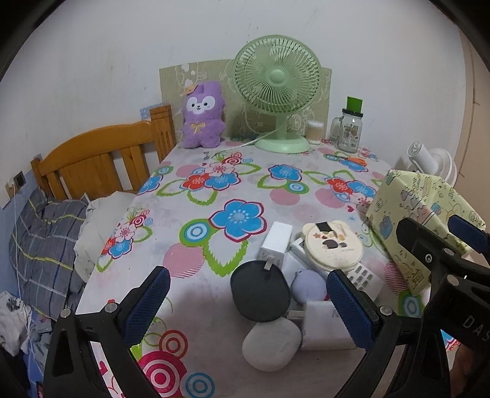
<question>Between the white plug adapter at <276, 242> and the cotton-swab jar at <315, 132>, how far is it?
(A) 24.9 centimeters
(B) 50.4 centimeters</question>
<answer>(B)</answer>
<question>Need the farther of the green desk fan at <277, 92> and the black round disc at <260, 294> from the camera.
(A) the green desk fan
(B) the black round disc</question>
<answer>(A)</answer>
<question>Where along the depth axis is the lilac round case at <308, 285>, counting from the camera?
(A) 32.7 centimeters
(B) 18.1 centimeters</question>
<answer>(B)</answer>
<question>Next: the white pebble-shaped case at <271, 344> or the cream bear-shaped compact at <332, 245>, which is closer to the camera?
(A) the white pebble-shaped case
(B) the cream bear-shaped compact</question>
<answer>(A)</answer>
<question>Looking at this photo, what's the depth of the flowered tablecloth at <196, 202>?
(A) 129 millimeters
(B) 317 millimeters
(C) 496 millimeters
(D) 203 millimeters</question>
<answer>(B)</answer>
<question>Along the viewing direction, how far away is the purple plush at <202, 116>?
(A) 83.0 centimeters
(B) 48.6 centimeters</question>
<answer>(B)</answer>
